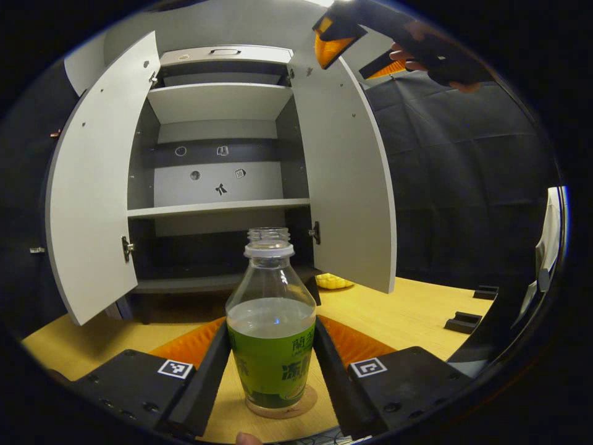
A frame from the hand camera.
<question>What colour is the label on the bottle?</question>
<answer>Green</answer>
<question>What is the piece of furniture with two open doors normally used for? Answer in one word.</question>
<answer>Storage</answer>
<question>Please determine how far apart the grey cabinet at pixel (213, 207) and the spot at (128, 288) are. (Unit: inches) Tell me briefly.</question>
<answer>Close to 11.7 inches.</answer>
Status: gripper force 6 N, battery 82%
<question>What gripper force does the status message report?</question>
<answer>6 N</answer>
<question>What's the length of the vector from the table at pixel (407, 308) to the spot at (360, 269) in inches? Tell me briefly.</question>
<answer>The distance is about 10.2 inches.</answer>
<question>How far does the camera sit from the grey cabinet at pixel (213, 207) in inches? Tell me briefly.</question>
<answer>Roughly 16.4 inches.</answer>
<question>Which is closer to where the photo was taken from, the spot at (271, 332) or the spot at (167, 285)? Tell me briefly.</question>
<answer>It's the spot at (271, 332).</answer>
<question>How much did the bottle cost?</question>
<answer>Can't tell from the photo</answer>
